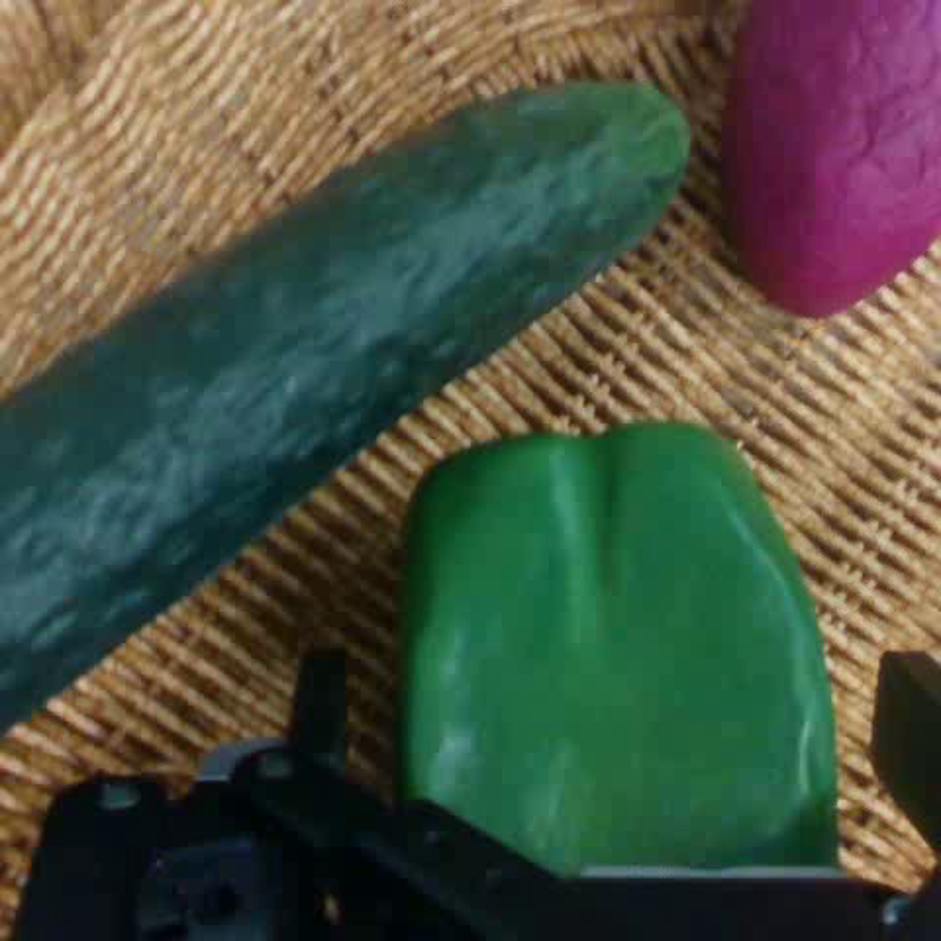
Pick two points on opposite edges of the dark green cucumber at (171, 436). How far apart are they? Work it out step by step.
True size ≈ 3.5 cm
Endpoints: (94, 337), (251, 538)
Size in pixels = √((251 - 94)² + (538 - 337)²) = 255 px
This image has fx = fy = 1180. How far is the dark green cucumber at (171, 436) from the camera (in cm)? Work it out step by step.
Distance = focal length × true size / size in pixels = 1180 × 3.5 / 255 = 16.2 cm
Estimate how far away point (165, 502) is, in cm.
15.2
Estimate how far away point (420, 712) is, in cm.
15.7
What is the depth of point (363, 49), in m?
0.227
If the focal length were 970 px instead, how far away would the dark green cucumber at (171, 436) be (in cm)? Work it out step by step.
Distance = focal length × true size / size in pixels = 970 × 3.5 / 255 = 13.3 cm
